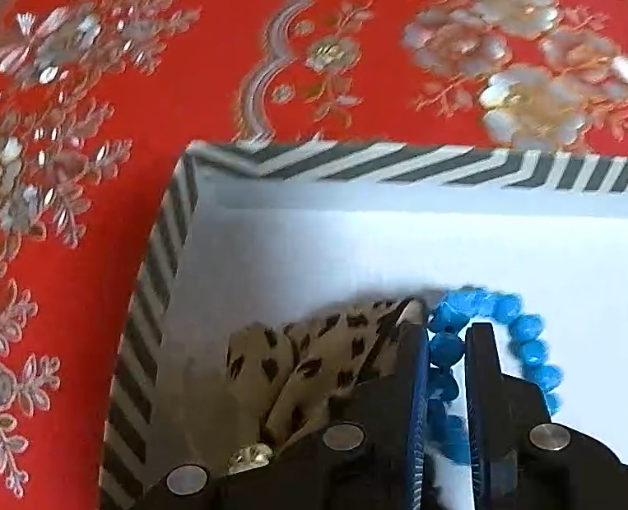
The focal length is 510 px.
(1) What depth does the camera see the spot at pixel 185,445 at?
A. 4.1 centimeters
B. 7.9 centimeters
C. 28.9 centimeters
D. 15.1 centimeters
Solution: D
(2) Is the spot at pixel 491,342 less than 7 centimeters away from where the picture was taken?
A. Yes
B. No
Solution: B
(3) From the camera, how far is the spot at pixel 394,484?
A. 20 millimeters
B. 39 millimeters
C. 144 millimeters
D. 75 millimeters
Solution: D
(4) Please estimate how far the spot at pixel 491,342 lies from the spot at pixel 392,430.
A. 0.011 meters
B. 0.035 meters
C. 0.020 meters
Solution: B
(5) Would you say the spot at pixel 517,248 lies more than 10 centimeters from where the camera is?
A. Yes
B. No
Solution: A
